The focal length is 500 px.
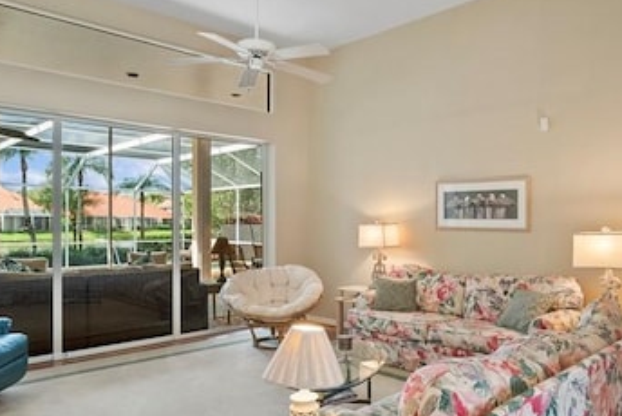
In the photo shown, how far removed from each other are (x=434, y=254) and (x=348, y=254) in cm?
139

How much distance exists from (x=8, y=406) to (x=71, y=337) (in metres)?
1.47

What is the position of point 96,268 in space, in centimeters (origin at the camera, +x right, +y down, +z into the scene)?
(-224, 66, 560)

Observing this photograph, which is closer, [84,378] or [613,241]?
[613,241]

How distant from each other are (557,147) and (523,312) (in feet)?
5.39

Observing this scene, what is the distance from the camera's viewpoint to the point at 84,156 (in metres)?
5.60

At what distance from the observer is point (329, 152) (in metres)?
6.98

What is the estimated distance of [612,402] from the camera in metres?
2.11

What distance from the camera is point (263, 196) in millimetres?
6976

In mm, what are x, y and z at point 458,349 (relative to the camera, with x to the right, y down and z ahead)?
(1262, 1206, 4109)

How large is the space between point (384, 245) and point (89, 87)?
3.55 metres

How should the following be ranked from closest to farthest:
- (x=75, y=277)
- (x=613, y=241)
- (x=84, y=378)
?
(x=613, y=241)
(x=84, y=378)
(x=75, y=277)

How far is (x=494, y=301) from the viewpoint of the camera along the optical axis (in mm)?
4520

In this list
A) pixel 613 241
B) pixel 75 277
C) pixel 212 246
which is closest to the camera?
pixel 613 241

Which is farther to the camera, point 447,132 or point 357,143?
point 357,143

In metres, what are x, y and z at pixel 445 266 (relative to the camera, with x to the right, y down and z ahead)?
(1.53, 0.66, 5.49)

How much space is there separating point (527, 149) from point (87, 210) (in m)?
4.58

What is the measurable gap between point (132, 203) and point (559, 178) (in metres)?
4.50

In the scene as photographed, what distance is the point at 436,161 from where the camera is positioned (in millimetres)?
5637

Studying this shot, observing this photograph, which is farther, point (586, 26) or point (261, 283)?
point (261, 283)

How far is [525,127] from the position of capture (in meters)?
4.84

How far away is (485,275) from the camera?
4.87 meters

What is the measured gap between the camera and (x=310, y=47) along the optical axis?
390cm
